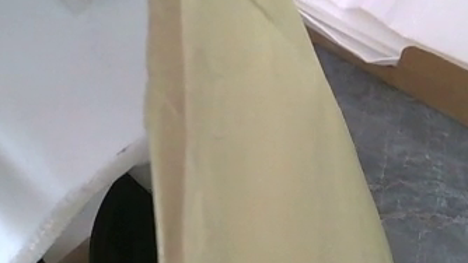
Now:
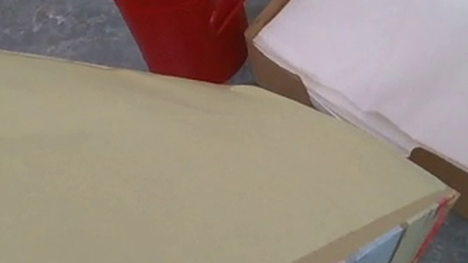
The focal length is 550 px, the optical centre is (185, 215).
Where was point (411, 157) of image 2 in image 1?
[401, 59]
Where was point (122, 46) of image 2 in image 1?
out of view
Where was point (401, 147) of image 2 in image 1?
[389, 48]
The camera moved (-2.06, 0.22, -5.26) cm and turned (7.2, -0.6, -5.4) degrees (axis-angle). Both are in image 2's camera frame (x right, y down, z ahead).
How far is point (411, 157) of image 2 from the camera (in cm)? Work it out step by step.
Match in image 1: (401, 59)
Lens distortion: small
Without the rotation = (401, 59) rotated by (-7.2, 0.6, 5.4) degrees = (412, 151)
Shift in y = 151 - 157 = -6 px, too small to triangulate
Estimated depth ≈ 34.5 cm
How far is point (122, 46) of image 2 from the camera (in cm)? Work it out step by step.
Match in image 1: out of view, so can't triangulate
Estimated depth ≈ 48.9 cm
